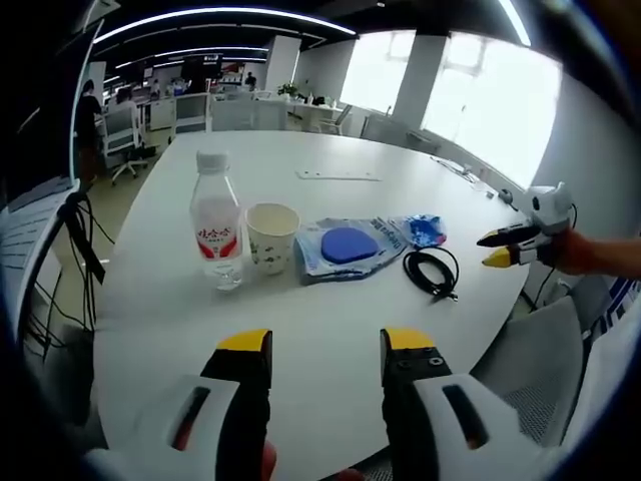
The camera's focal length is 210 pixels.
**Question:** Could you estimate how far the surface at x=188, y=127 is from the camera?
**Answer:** 174.5 centimeters

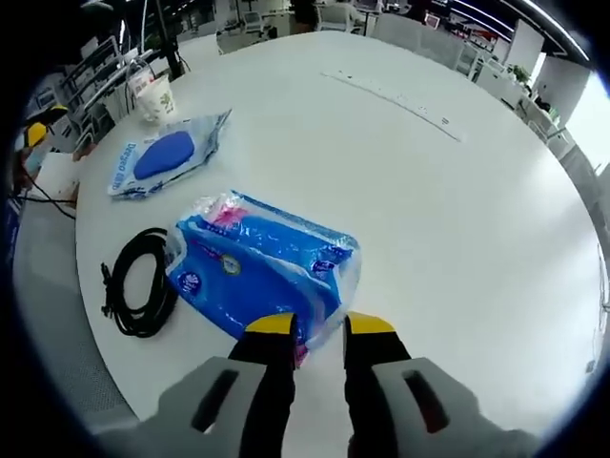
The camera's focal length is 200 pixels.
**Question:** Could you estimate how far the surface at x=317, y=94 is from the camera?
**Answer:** 29.6 centimeters

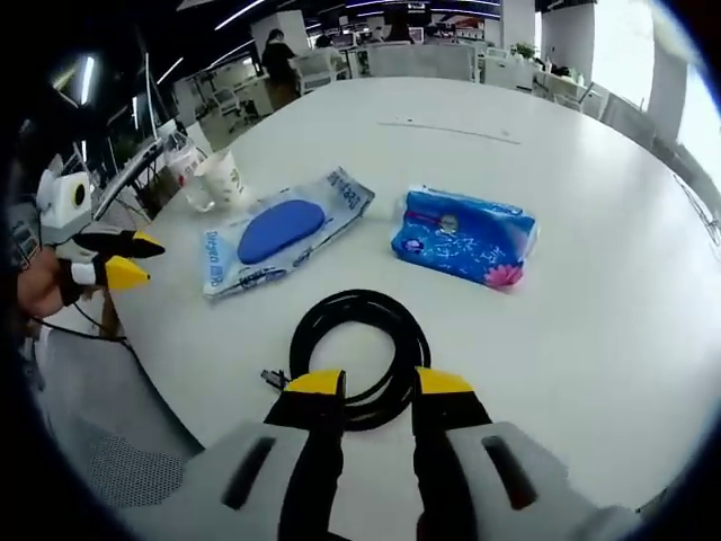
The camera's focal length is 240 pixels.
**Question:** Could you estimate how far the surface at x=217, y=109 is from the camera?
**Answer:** 324.4 centimeters

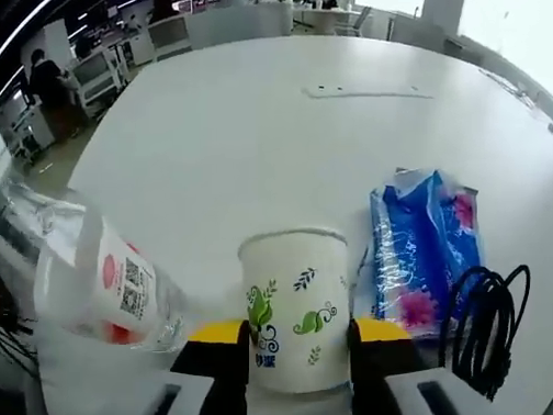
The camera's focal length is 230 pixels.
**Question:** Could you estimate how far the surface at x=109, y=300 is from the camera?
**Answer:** 6.9 centimeters

